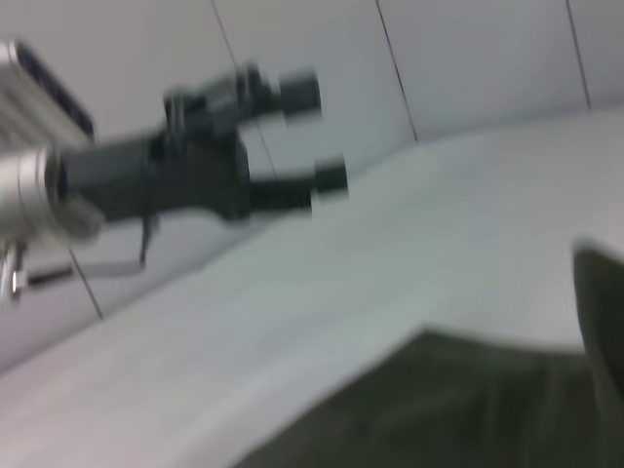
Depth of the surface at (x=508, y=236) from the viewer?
I'd say 61.5 cm.
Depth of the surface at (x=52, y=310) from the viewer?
I'd say 83.2 cm.
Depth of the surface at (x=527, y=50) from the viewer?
I'd say 104.0 cm.
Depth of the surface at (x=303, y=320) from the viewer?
I'd say 59.4 cm.
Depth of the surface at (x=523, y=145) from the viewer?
I'd say 95.4 cm.
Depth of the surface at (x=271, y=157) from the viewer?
I'd say 108.3 cm.
